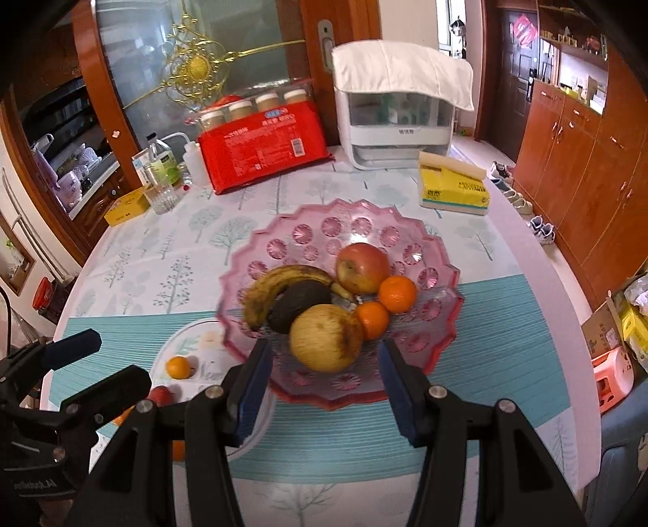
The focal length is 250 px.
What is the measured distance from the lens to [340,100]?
0.412m

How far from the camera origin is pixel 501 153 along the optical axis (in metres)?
2.093

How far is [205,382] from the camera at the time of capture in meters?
0.275

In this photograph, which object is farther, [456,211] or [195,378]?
[456,211]

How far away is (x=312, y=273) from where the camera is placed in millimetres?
318

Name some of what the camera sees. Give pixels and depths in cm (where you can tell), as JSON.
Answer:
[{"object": "yellow round fruit", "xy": [326, 343], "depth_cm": 21.0}, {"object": "pink glass bowl", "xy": [284, 221]}, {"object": "red apple", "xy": [361, 268], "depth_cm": 28.6}, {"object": "dark avocado", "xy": [298, 306]}, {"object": "spotted banana", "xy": [280, 284], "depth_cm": 29.3}]

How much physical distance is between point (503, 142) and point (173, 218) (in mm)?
3256

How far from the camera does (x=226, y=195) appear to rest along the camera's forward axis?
54.0cm

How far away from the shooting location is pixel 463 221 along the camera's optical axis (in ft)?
1.306

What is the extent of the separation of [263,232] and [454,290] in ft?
0.833

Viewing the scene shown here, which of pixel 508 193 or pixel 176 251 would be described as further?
pixel 508 193

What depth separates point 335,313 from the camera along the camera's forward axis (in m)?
0.227

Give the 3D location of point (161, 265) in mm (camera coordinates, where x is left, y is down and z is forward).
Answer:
(329, -28, 421)

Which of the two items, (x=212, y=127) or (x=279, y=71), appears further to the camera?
(x=279, y=71)

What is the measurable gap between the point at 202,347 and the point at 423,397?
12.43 inches

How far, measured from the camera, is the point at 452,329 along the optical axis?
21.2 cm

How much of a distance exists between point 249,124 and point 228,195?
17.6 cm

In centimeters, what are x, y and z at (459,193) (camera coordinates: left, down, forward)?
(-24.3, -15.4, 38.1)
